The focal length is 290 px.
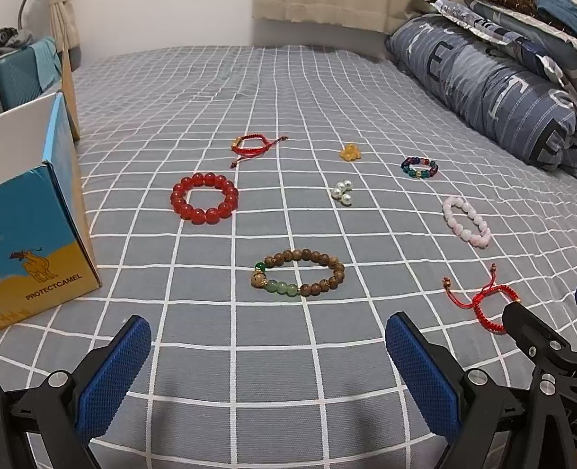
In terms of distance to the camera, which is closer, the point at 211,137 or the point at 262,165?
the point at 262,165

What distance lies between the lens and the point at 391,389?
0.152 meters

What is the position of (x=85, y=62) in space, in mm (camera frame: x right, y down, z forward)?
(-952, -842, 960)

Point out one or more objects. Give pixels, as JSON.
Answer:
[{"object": "wooden bead bracelet", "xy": [298, 277]}]

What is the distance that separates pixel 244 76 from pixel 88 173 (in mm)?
665

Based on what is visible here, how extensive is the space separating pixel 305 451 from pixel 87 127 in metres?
0.658

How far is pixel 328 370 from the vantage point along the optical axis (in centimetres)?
16.1

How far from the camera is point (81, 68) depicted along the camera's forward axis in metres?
0.873

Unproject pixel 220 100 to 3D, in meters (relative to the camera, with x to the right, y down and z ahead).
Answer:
(-0.153, -0.312, 0.613)

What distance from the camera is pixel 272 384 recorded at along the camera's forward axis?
153mm

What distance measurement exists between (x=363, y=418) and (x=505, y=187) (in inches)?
17.55

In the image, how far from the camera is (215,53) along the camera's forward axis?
95.7 cm

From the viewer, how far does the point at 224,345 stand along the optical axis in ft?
0.560

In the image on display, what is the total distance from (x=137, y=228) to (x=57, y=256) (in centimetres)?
9.7

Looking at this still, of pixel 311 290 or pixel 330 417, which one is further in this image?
pixel 311 290

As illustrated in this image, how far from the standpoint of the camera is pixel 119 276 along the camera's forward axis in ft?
0.684

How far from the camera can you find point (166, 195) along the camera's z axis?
291 mm

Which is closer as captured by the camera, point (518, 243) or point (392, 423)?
point (392, 423)
